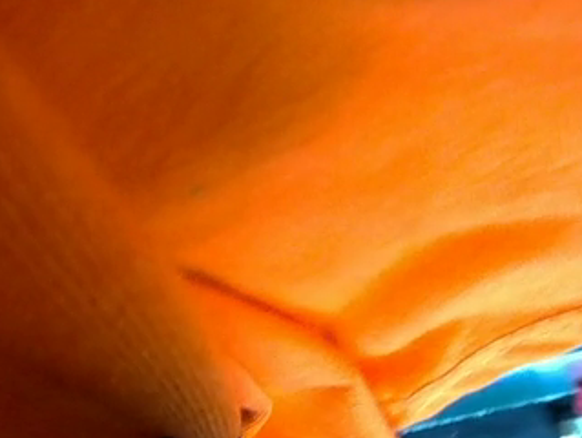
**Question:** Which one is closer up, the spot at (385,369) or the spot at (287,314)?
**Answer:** The spot at (287,314).

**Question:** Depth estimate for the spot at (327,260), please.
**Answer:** About 12.7 cm.

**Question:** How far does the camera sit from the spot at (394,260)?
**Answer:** About 13.6 cm.

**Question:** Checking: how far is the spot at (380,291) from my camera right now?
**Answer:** About 14.0 cm.

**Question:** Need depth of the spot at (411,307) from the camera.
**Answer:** About 14.5 cm.

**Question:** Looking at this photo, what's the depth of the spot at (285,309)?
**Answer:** About 13.2 cm.

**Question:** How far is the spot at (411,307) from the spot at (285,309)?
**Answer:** About 2.8 cm.

